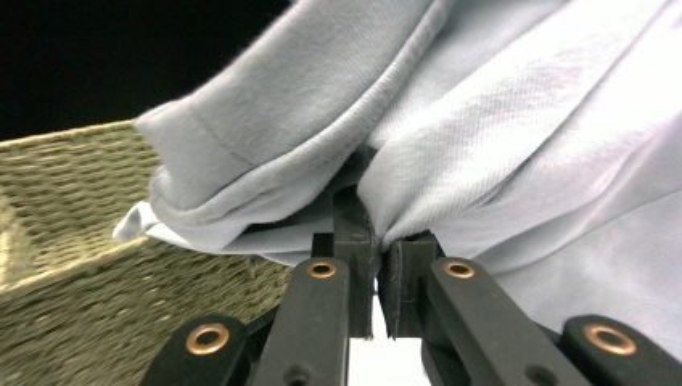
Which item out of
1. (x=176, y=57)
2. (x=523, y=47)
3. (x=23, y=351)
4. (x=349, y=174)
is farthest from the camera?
(x=176, y=57)

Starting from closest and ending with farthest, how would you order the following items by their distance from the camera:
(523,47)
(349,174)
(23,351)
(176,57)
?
1. (523,47)
2. (349,174)
3. (23,351)
4. (176,57)

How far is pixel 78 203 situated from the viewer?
391 mm

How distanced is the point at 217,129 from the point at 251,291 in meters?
0.19

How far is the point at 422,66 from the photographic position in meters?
0.09

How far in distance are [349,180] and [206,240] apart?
0.155ft

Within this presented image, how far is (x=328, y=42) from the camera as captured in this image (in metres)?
0.08

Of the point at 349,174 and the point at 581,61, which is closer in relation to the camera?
the point at 581,61

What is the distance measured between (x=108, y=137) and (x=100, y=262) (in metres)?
0.26

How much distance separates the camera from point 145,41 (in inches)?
21.10

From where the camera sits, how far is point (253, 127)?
8.1 cm

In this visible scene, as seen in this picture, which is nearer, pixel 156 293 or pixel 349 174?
pixel 349 174

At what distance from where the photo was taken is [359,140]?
8.8cm

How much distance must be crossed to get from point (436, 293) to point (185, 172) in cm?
6.5

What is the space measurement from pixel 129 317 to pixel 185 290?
0.03m

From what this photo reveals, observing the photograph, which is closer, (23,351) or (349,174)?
(349,174)

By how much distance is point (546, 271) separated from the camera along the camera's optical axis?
0.13m

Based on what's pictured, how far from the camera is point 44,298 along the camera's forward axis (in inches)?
6.91

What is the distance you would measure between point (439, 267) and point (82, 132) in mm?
428

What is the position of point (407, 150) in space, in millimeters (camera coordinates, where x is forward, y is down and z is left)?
(81, -10, -16)

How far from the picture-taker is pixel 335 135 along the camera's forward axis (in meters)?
0.08

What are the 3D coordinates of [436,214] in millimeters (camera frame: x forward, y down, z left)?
(82, 5, -23)

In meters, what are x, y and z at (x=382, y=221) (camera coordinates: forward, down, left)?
(0.086, 0.007, -0.010)
